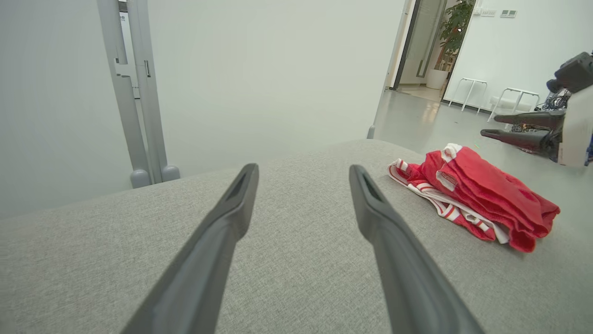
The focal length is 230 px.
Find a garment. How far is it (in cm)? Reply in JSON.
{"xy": [482, 195], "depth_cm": 29.0}
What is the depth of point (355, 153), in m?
0.49
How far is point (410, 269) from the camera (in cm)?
6.1
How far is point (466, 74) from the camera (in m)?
3.52
